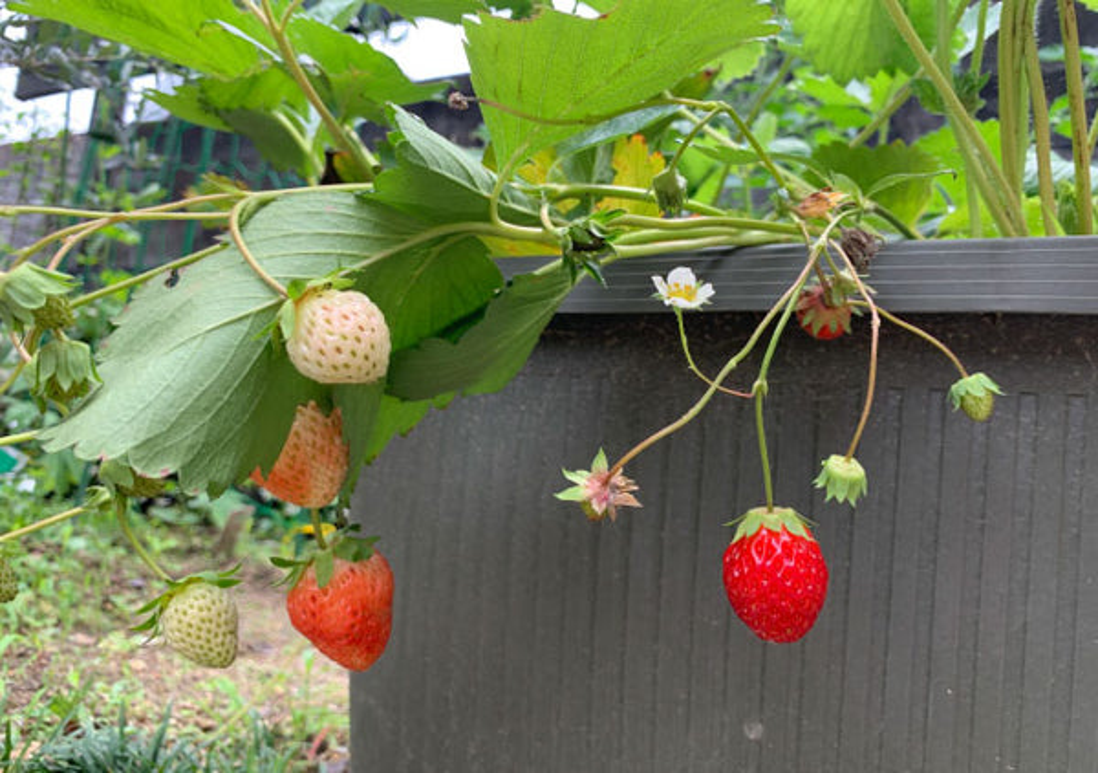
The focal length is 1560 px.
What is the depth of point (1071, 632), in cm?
42.2
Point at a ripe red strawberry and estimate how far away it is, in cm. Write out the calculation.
Pixel: (775, 574)
Endpoints: (765, 508), (785, 642)
Size in the image = √((785 − 765)² + (642 − 508)²) = 135 px
Physical size ≈ 3.5 cm
Depth = focal length × physical size / size in the image = 1560 × 3.5 / 135 = 40.4 cm
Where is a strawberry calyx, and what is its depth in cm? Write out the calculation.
Pixel: (176, 590)
Endpoints: (130, 629), (238, 565)
Size in the image = √((238 − 130)² + (629 − 565)²) = 126 px
Physical size ≈ 3.7 cm
Depth = focal length × physical size / size in the image = 1560 × 3.7 / 126 = 45.8 cm
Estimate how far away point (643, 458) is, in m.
0.484
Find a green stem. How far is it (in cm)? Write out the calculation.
Pixel: (720, 376)
Endpoints: (613, 475), (813, 261)
Size in the image = √((813 − 613)² + (475 − 261)²) = 293 px
Physical size ≈ 7.4 cm
Depth = focal length × physical size / size in the image = 1560 × 7.4 / 293 = 39.4 cm
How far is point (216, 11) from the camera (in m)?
0.475
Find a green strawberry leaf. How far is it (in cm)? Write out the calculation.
Pixel: (222, 347)
Endpoints: (79, 457), (376, 204)
Size in the image = √((376 − 79)² + (457 − 204)²) = 390 px
Physical size ≈ 10.2 cm
Depth = focal length × physical size / size in the image = 1560 × 10.2 / 390 = 40.8 cm
